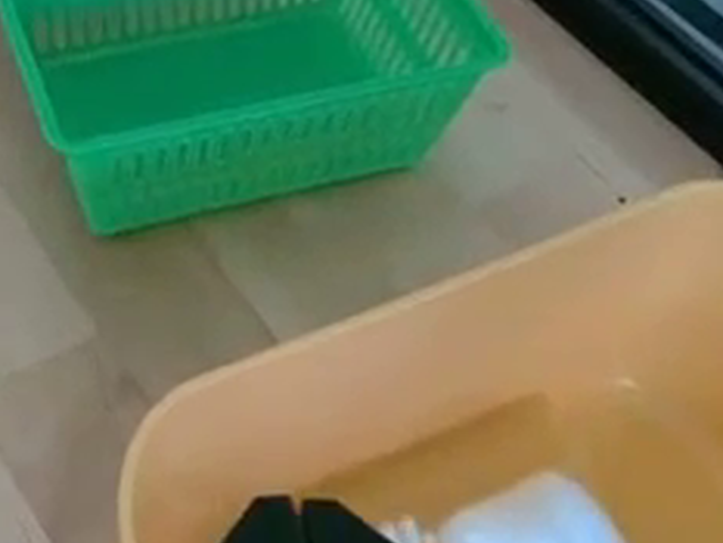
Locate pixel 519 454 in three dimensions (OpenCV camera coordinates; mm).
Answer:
(47, 56, 310)

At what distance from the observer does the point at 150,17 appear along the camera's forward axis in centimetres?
39.2

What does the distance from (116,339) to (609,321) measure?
14.9cm

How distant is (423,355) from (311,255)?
9.6 centimetres

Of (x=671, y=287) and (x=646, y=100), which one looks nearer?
(x=671, y=287)

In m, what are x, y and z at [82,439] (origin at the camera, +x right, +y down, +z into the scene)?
(-0.083, 0.050, 0.289)

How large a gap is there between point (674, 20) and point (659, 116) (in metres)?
0.041

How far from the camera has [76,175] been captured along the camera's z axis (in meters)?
0.299

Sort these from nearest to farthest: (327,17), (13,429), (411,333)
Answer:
(411,333) < (13,429) < (327,17)

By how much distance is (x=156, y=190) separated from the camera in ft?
1.059

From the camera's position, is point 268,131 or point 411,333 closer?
point 411,333

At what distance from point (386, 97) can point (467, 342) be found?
9.8 centimetres

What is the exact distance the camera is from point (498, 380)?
0.296m

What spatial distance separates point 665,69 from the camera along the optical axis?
425mm

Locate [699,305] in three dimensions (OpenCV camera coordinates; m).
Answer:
(0.095, 0.011, 0.307)

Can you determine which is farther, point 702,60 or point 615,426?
point 702,60

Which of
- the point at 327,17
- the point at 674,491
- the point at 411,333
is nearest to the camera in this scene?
the point at 411,333

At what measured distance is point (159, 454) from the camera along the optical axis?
0.213 metres

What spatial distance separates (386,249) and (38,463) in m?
0.142

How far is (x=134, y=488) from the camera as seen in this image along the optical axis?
200 millimetres

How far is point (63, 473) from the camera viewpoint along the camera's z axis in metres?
0.281

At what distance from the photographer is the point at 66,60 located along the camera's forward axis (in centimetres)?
38.4

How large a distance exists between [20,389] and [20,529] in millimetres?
46
